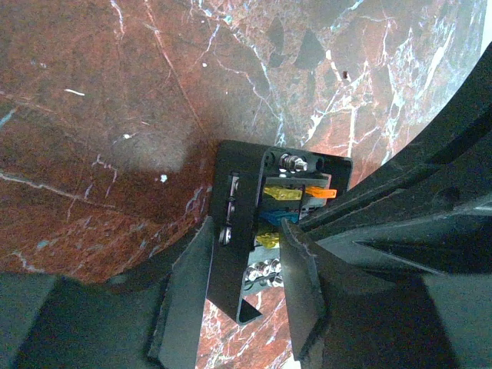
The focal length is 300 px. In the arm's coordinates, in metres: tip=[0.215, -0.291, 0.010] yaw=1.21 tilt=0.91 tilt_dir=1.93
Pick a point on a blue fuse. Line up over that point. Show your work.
Blue fuse: pixel (274, 215)
Where the gripper would land: (234, 221)
Offset right in the picture ≈ 0.015 m
Offset up in the picture ≈ 0.003 m
Picture right, in the arm's axes = (cos(yaw), sin(yaw)) = (cos(1.21), sin(1.21)) = (0.353, 0.936)
Picture up, in the arm's axes = (-sin(yaw), cos(yaw)) = (-0.936, 0.353)
Move = offset right · picture right + offset up · picture up = 0.015 · (0.353, 0.936) + 0.003 · (-0.936, 0.353) = (0.002, 0.015) m
Goal = tip + move = (0.215, -0.291) + (0.002, 0.015) = (0.217, -0.276) m
Distance to move = √(0.002² + 0.015²) = 0.015 m
Lined up already (within 0.02 m)? 0.015 < 0.02, so yes
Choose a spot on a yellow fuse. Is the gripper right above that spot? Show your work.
Yellow fuse: pixel (280, 194)
Where the gripper would land: (234, 221)
Offset right in the picture ≈ 0.016 m
Offset up in the picture ≈ 0.015 m
Picture right, in the arm's axes = (cos(yaw), sin(yaw)) = (cos(1.21), sin(1.21)) = (0.353, 0.936)
Picture up, in the arm's axes = (-sin(yaw), cos(yaw)) = (-0.936, 0.353)
Move = offset right · picture right + offset up · picture up = 0.016 · (0.353, 0.936) + 0.015 · (-0.936, 0.353) = (-0.008, 0.020) m
Goal = tip + move = (0.215, -0.291) + (-0.008, 0.020) = (0.207, -0.271) m
Distance to move = √((-0.008)² + 0.020²) = 0.022 m
Lined up (within 0.02 m)? 0.022 ≥ 0.02, so no
